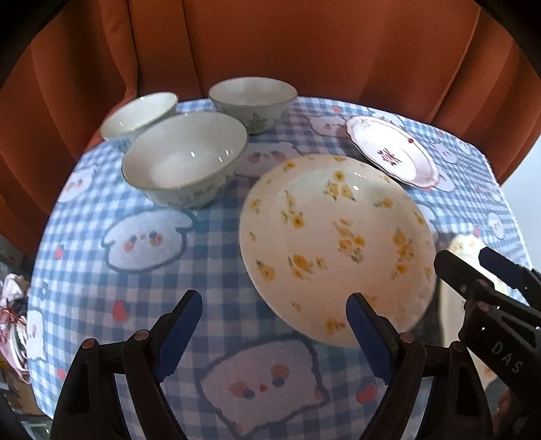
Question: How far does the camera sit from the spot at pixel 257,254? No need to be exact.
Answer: ~6 inches

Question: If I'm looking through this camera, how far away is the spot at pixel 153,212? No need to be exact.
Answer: ~8 inches

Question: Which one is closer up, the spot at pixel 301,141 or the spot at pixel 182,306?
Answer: the spot at pixel 182,306

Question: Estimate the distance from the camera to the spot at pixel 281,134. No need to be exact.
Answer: ~12 inches

